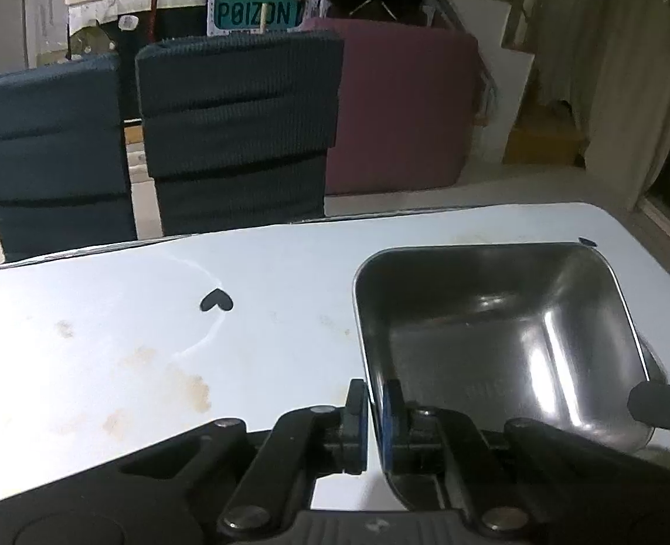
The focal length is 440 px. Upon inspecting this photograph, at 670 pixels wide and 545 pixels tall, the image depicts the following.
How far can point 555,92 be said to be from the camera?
2330 millimetres

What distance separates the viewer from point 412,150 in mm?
1835

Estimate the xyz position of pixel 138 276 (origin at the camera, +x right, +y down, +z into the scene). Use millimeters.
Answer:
(-177, 2, 367)

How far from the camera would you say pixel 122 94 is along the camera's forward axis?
2.029ft

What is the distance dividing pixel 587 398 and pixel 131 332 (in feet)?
1.05

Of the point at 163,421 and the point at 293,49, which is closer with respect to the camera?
the point at 163,421

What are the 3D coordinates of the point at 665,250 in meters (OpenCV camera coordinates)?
(1.720, -0.137, 1.829)

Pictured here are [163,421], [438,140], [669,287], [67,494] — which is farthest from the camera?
[438,140]

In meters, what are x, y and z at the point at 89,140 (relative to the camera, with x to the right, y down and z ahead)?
(-0.425, -0.227, 0.647)

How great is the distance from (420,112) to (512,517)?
1.85 metres

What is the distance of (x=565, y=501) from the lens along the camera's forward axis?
56 mm

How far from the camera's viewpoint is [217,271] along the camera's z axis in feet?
1.25

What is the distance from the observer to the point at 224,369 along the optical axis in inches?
12.10

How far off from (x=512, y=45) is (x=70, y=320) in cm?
220.4

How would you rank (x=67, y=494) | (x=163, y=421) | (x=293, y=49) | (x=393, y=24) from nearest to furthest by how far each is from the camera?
(x=67, y=494) < (x=163, y=421) < (x=293, y=49) < (x=393, y=24)

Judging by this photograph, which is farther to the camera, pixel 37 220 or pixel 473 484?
pixel 37 220

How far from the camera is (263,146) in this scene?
819mm

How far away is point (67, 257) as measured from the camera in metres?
0.38

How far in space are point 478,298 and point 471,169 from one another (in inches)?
83.81

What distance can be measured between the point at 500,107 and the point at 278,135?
168.3cm

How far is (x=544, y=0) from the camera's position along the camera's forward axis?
1.83 metres

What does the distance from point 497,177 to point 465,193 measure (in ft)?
1.05

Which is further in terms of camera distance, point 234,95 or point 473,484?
point 234,95
